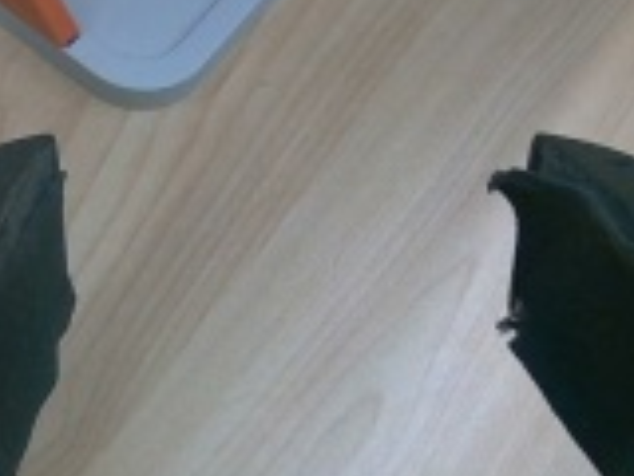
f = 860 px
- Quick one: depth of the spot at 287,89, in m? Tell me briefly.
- The distance between the lens and the spot at 287,89 is 0.249 meters.
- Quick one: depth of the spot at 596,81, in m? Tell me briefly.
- The distance between the lens and the spot at 596,81 is 0.277 meters.
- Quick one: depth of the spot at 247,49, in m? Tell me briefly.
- The distance between the lens and the spot at 247,49 is 0.249 meters.
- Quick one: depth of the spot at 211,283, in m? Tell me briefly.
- The distance between the lens and the spot at 211,283 is 0.226 meters.
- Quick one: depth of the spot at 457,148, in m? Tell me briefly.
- The distance between the lens and the spot at 457,148 is 0.257 meters.
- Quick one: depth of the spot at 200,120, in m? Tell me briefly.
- The distance between the lens and the spot at 200,120 is 0.239 meters.
